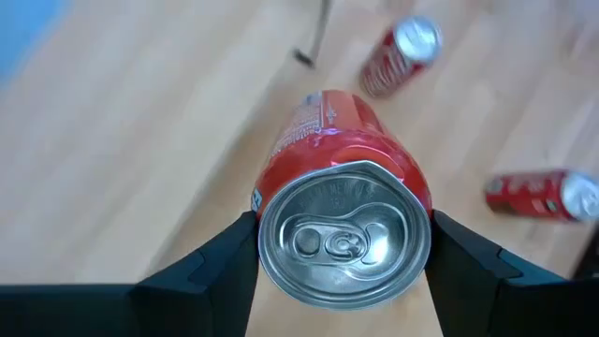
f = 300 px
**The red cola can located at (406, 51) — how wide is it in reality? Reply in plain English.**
In reality, the red cola can located at (406, 51) is 56 millimetres wide.

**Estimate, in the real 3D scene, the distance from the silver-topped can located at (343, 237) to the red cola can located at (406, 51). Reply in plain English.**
The distance separating the silver-topped can located at (343, 237) and the red cola can located at (406, 51) is roughly 297 millimetres.

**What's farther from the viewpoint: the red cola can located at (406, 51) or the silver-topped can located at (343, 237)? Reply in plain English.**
Of the two, the red cola can located at (406, 51) and the silver-topped can located at (343, 237), the farther is the red cola can.

